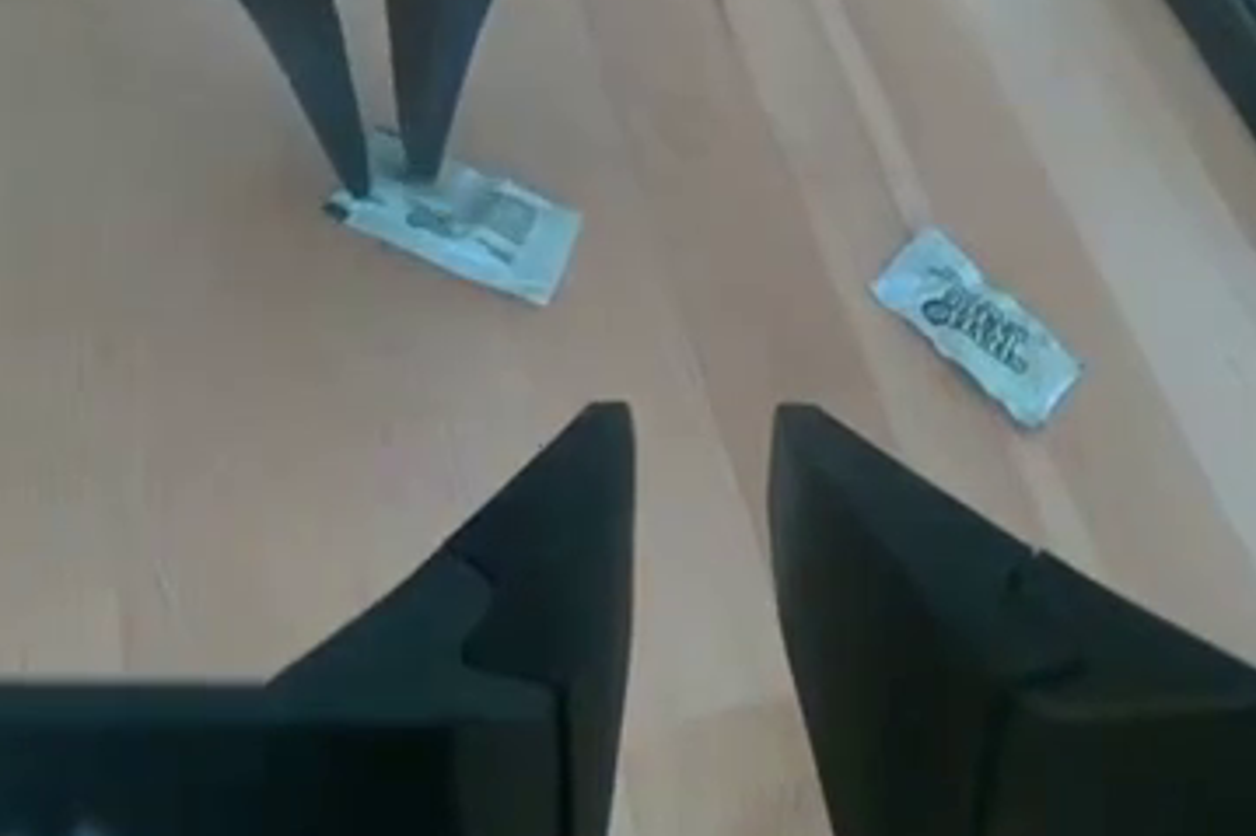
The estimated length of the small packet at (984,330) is 61 millimetres.
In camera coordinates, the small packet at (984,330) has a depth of 322 millimetres.
